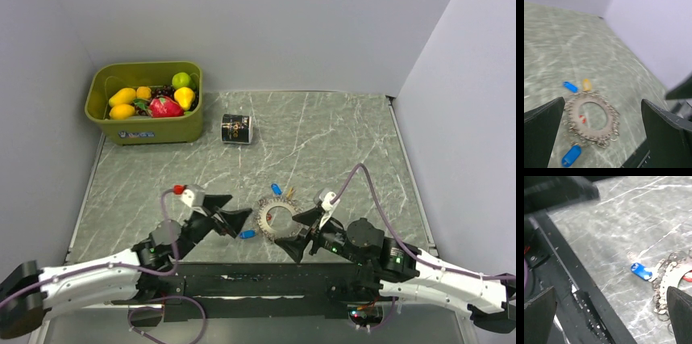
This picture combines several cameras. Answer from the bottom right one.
From the end effector fingertips to the black base rail seen at 599,322 it is 0.220 meters.
